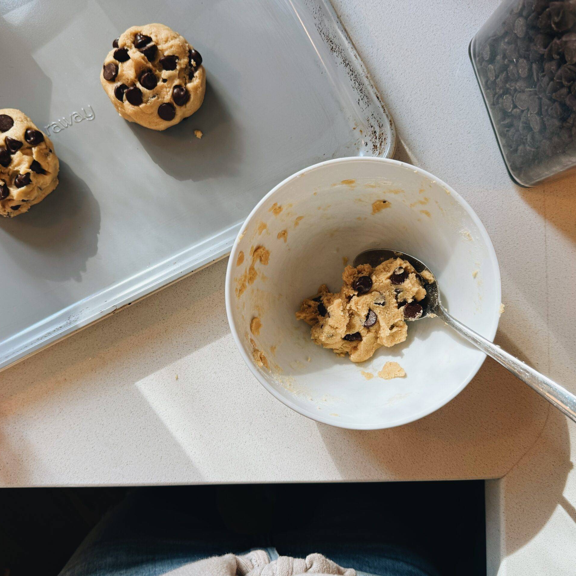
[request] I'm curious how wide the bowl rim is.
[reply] 15 cm
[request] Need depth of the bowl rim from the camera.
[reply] 28 cm
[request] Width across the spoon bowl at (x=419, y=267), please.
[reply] 4 cm
